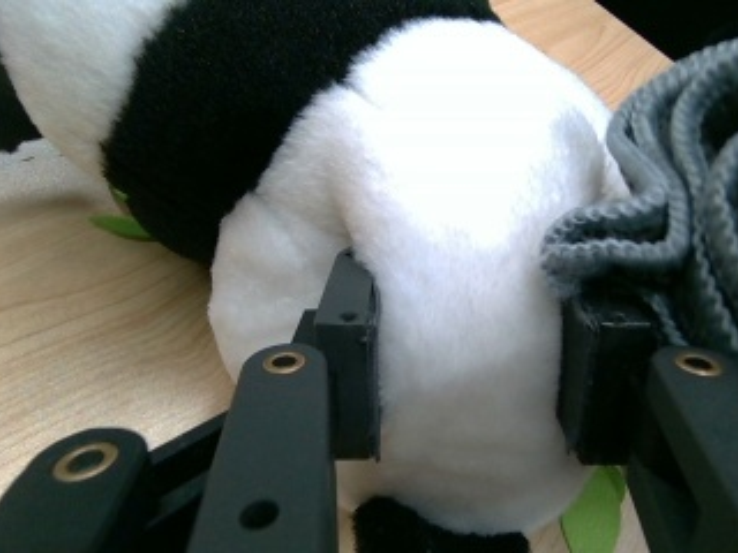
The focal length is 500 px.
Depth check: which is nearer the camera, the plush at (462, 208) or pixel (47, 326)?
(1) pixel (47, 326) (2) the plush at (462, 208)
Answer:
2
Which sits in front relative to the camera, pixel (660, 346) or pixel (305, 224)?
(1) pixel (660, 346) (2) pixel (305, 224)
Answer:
1
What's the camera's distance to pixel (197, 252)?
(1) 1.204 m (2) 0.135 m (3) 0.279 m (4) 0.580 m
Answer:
2
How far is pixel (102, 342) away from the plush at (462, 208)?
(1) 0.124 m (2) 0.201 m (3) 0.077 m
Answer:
1
